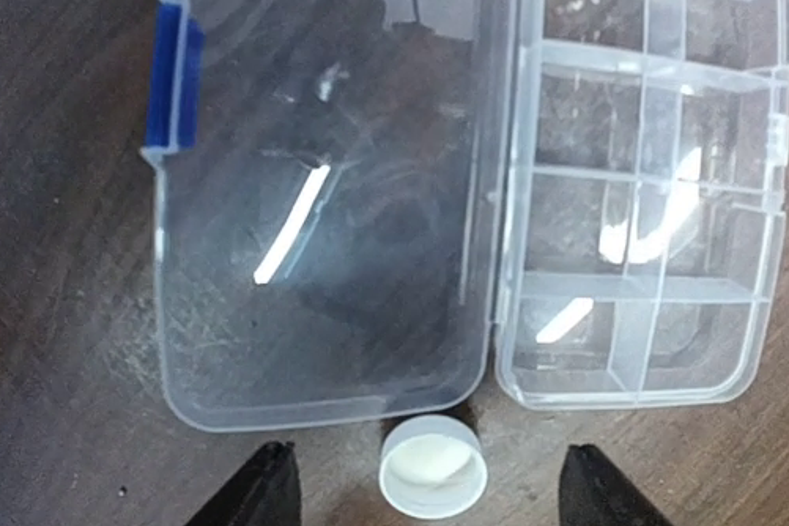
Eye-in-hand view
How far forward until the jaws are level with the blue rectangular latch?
0.6 inches
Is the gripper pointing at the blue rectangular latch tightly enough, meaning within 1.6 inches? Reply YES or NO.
NO
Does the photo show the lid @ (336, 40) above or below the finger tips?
Above
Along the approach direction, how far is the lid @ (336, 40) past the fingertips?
2.3 inches
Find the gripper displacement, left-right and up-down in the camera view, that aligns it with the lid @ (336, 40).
Left 0.9 inches; up 2.8 inches
